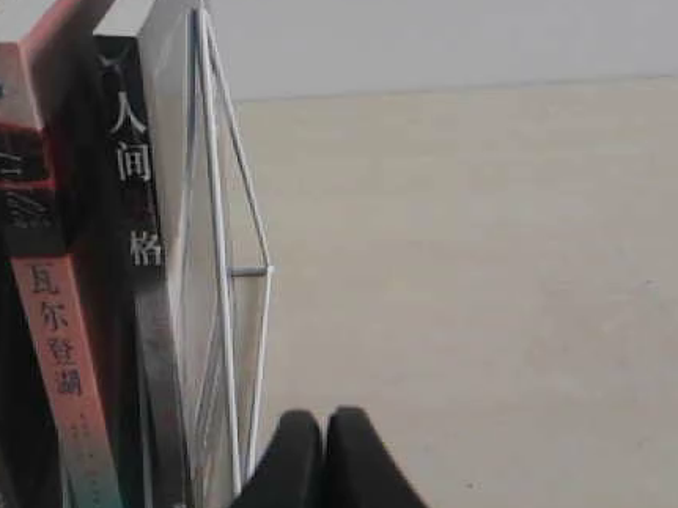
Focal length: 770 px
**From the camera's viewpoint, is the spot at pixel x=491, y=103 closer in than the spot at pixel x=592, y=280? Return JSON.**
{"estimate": false}

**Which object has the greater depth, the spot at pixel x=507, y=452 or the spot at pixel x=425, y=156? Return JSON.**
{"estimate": "spot at pixel x=425, y=156"}

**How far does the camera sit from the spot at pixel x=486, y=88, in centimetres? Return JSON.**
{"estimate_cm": 67.8}

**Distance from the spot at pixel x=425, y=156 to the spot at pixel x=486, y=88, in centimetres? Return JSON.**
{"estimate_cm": 13.7}

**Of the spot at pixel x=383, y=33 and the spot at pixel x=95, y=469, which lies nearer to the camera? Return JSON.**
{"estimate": "spot at pixel x=95, y=469"}

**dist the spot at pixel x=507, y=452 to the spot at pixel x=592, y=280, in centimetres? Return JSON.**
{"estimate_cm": 14.3}

